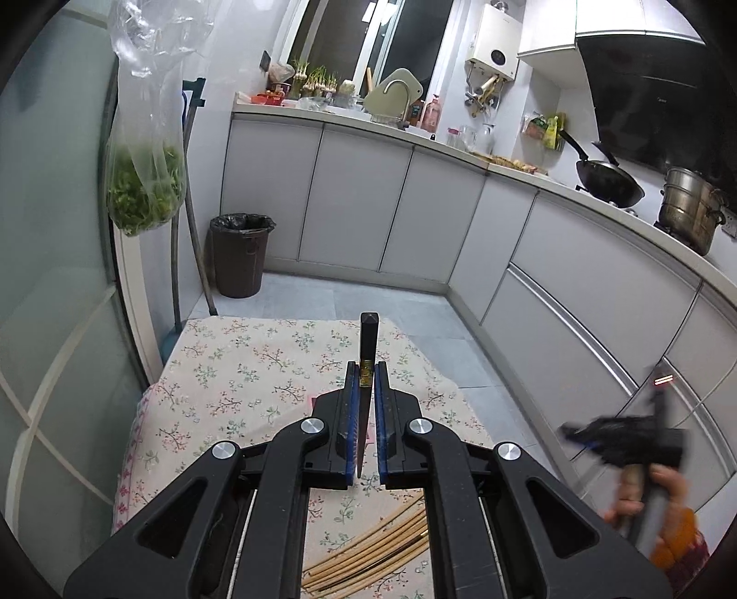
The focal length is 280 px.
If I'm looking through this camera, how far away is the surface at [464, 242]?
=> 1408 millimeters
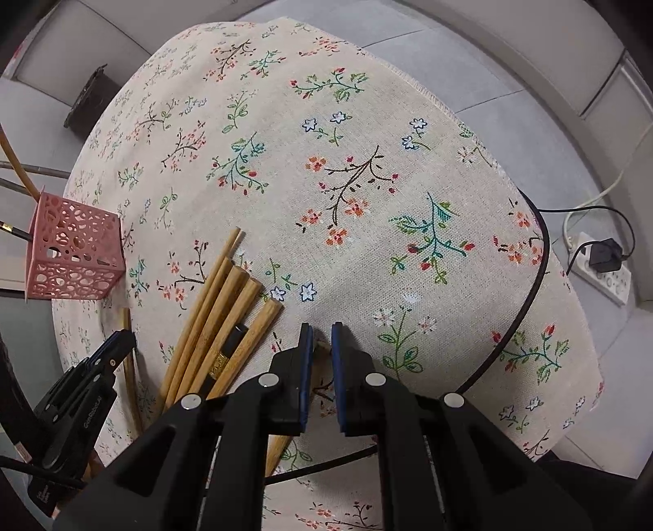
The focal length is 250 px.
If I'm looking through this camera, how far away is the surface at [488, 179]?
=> 105 millimeters
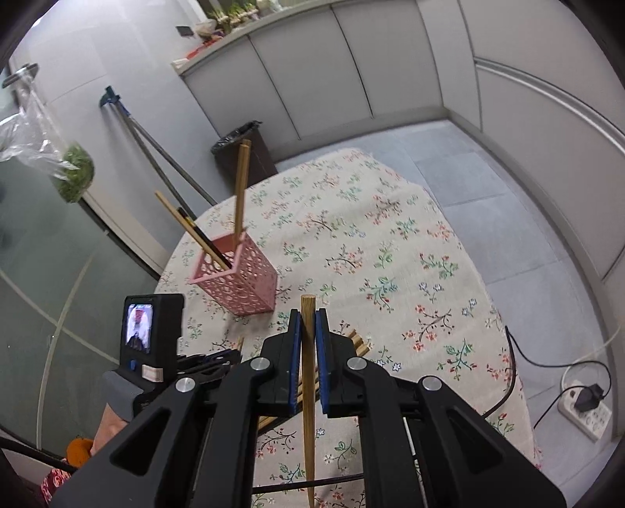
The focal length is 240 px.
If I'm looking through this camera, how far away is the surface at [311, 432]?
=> 124 millimeters
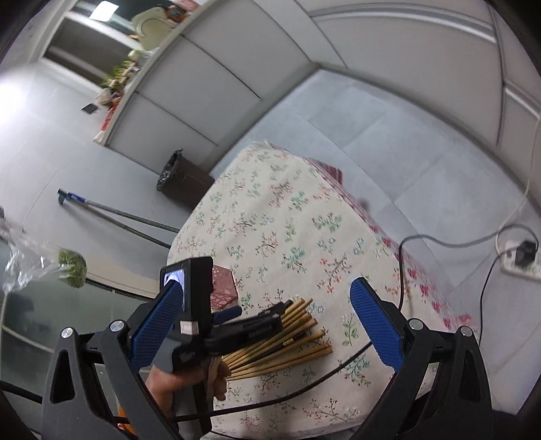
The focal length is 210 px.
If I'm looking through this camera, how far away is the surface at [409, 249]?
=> 438 millimeters
